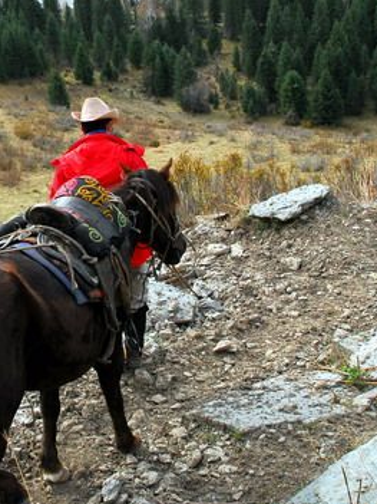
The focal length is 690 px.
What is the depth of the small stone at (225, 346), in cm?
591.8
